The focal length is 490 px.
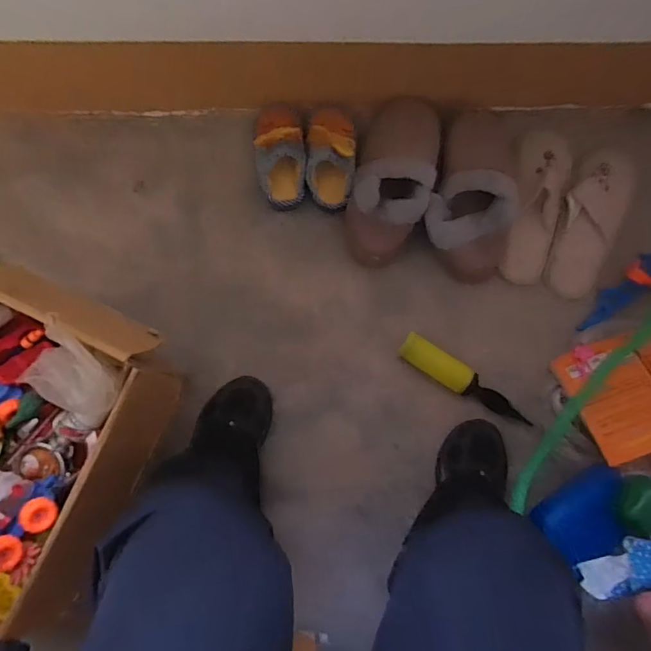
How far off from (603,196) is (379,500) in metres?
0.605

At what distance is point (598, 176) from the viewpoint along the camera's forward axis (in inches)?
31.27

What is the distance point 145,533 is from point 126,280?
586mm

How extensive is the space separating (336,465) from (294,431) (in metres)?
0.086

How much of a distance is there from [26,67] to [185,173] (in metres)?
0.332

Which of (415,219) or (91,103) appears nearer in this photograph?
(415,219)

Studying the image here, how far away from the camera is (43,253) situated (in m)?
0.819

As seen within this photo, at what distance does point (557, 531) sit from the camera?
0.680 meters

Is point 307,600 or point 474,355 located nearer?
point 307,600

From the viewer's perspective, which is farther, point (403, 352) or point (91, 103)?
point (91, 103)

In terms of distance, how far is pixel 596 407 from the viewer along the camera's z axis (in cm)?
73.5

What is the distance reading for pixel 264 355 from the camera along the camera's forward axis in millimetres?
813

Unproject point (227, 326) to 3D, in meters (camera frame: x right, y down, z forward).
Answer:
(-0.164, 0.002, 0.816)

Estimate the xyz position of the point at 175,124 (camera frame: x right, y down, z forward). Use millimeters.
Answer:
(-245, -328, 796)

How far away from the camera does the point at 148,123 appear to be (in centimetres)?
79.6

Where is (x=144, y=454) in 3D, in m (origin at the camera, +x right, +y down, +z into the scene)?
(-0.233, 0.166, 0.628)

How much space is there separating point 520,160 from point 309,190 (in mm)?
347

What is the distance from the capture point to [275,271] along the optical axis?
810 mm

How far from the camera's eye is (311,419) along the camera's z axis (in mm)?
793

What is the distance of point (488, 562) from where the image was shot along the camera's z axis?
34.1 centimetres

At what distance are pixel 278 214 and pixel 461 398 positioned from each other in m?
0.413
